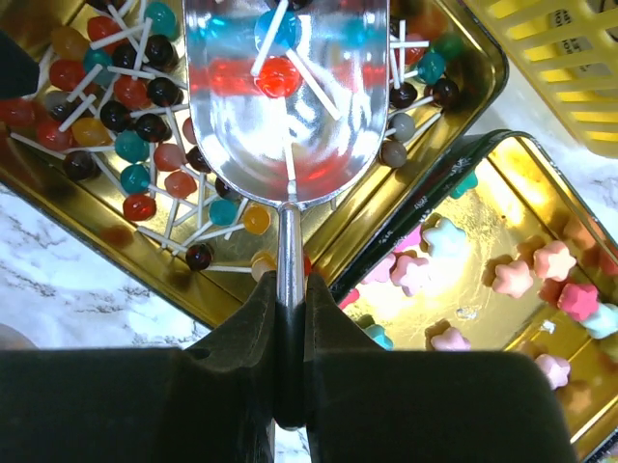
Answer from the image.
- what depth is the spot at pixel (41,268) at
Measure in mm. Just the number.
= 201
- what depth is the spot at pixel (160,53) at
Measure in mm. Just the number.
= 175
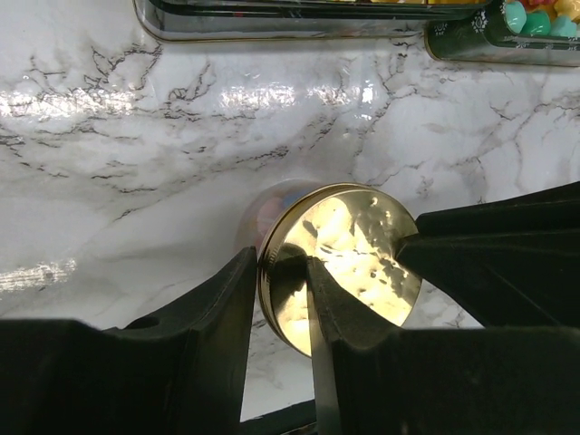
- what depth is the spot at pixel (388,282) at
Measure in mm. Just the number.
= 167
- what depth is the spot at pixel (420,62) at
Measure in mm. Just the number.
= 230
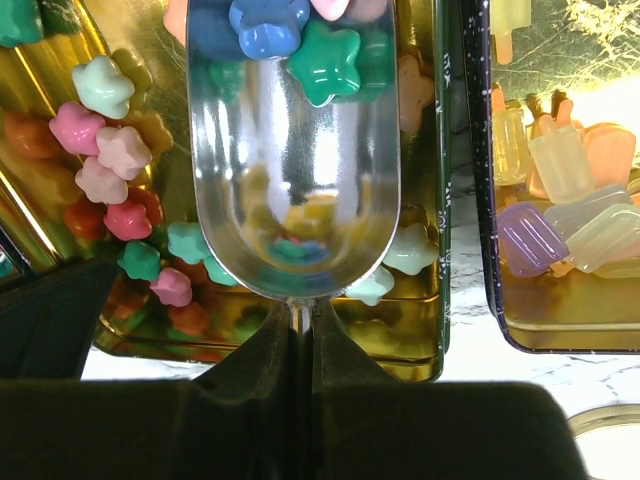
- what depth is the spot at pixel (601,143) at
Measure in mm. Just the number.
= 129
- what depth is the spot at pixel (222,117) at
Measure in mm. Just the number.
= 115
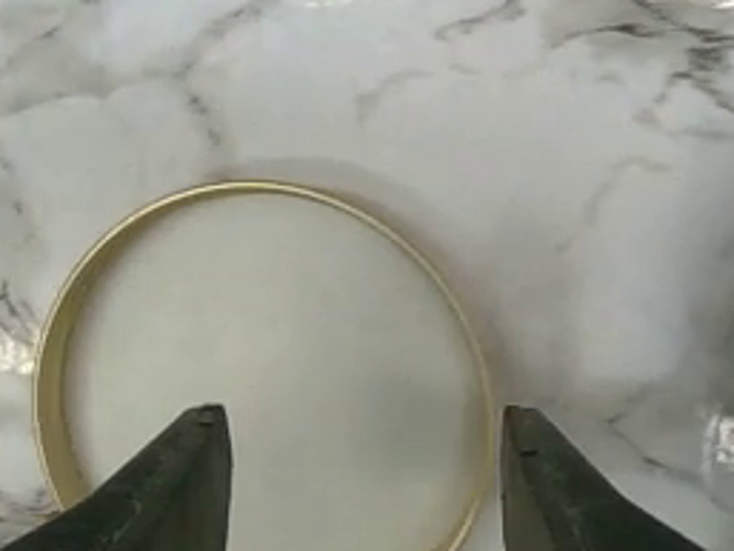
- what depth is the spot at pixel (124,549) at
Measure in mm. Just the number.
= 96
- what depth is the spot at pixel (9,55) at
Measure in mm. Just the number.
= 212
